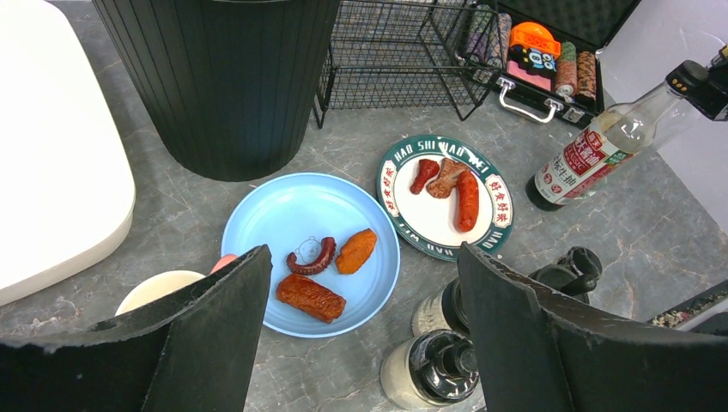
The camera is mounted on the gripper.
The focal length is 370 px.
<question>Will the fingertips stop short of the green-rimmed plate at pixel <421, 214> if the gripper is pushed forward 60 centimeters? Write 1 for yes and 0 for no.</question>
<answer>0</answer>
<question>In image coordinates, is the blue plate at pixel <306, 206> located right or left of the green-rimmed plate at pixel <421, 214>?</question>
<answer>Left.</answer>
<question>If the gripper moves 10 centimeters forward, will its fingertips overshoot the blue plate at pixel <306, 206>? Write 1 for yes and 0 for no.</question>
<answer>0</answer>
